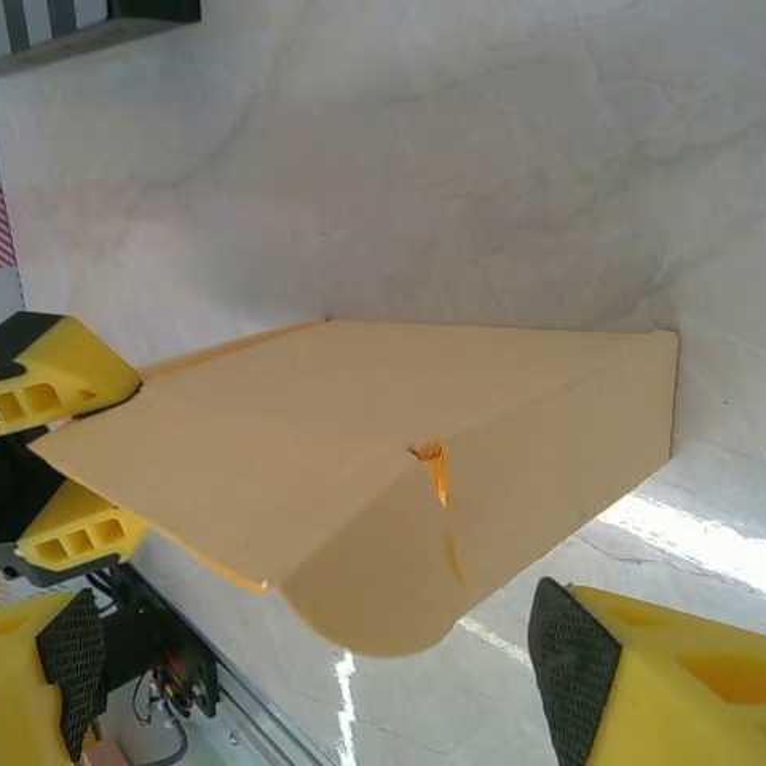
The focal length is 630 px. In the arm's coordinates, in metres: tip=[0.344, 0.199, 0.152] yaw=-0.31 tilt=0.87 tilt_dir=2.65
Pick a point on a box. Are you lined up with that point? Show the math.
Box: at (409, 463)
Where the gripper would land if lowered straight down: (623, 440)
Error right in the picture ≈ -0.012 m
Error up in the picture ≈ 0.011 m (measured in the arm's xy plane; from this camera angle, the point appears below the landing spot)
Picture right, in the arm's axes = (cos(yaw), sin(yaw)) = (cos(-0.31), sin(-0.31)) = (0.952, -0.305)
Picture up, in the arm's axes = (-sin(yaw), cos(yaw)) = (0.305, 0.952)
Move = error right * picture right + error up * picture up = -0.012 * (0.952, -0.305) + 0.011 * (0.305, 0.952) = (-0.008, 0.014) m
New position = tip + move = (0.344, 0.199) + (-0.008, 0.014) = (0.336, 0.213) m
Length of the move = sqrt((-0.008)^2 + 0.014^2) = 0.016 m
Lined up (within 0.02 m)? 0.016 < 0.02, so yes
